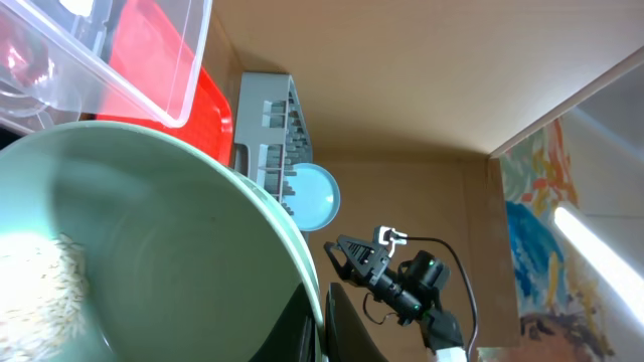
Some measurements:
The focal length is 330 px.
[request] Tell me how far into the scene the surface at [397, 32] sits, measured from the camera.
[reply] 57.1cm.
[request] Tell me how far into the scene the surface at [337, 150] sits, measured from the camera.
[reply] 114.2cm.
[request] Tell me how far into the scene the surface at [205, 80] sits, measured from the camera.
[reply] 48.7cm.
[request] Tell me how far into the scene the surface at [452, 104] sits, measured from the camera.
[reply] 79.6cm.
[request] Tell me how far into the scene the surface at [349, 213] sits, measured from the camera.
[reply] 119.0cm.
